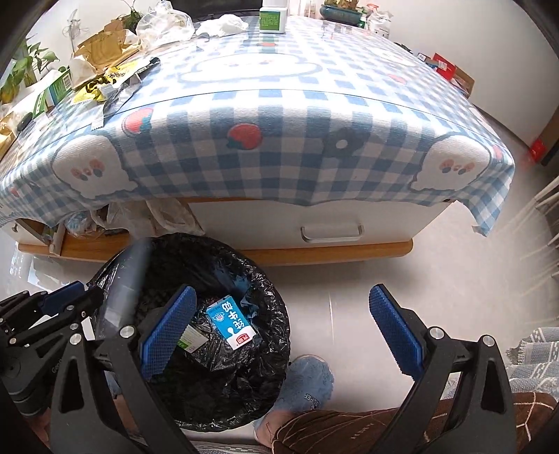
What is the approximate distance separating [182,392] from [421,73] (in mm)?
633

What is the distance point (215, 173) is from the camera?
6.09 inches

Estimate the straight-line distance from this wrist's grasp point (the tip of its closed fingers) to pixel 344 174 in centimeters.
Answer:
9.8

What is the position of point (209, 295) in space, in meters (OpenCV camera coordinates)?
(-0.170, 0.152, 0.444)

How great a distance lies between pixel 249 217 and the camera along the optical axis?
290 mm

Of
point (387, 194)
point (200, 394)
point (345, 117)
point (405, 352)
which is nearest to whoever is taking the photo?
point (405, 352)

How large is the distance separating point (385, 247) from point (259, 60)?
1.286 ft

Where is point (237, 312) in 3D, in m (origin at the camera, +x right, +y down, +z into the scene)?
(-0.100, 0.179, 0.424)

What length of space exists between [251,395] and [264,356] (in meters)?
0.057

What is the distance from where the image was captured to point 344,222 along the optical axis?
1.067 ft

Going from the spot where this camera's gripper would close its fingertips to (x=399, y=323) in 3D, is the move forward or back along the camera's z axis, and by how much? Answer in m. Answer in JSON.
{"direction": "back", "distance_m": 0.056}

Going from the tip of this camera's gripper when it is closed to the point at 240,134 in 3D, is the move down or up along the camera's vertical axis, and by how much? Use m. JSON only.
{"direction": "up", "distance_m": 0.095}

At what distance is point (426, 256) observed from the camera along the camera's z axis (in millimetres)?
590

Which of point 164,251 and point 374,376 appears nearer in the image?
point 164,251

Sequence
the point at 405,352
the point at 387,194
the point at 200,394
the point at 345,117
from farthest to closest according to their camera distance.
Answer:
the point at 200,394 → the point at 387,194 → the point at 345,117 → the point at 405,352

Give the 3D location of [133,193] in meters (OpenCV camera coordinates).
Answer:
(-0.143, -0.032, 0.166)

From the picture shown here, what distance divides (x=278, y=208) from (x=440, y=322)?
0.619m

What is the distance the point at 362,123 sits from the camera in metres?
0.124

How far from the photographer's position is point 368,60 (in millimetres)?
194

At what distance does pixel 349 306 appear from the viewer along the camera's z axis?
20.17 inches

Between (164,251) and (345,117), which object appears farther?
(164,251)

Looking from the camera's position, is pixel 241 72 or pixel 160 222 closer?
pixel 241 72

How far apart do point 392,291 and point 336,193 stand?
0.480 m

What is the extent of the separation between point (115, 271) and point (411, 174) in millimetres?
388

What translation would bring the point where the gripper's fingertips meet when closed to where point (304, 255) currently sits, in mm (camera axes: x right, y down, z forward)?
(34, 15, 258)

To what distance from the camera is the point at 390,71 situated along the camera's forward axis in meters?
0.184

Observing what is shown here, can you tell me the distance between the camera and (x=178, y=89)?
0.125m
